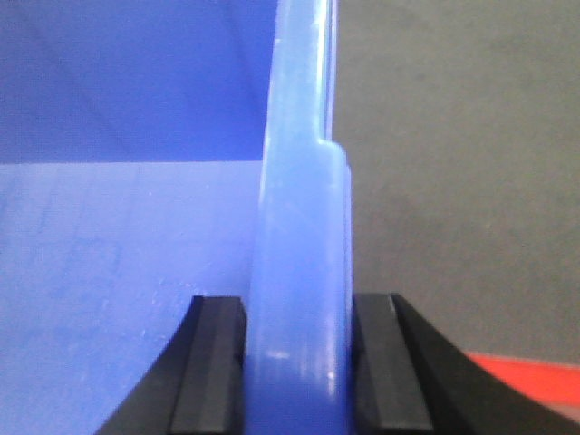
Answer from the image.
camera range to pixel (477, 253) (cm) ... 44.6
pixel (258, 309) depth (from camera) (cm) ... 9.9
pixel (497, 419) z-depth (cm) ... 6.4
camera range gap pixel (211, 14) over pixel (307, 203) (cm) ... 10.8
